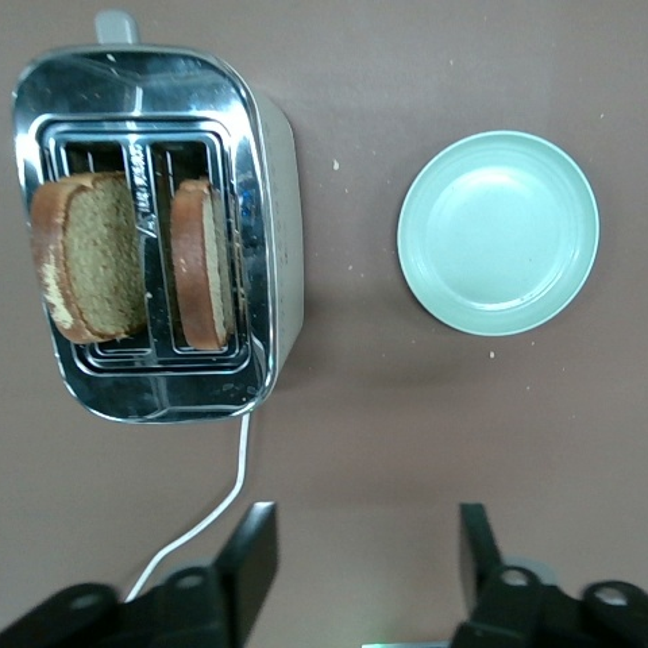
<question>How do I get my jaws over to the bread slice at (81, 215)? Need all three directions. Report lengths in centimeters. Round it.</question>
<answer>18 centimetres to the left, 12 centimetres up, 15 centimetres forward</answer>
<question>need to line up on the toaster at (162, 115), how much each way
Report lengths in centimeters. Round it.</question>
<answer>13 centimetres to the left, 18 centimetres up</answer>
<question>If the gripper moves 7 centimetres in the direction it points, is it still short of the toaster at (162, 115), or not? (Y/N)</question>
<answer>Y</answer>
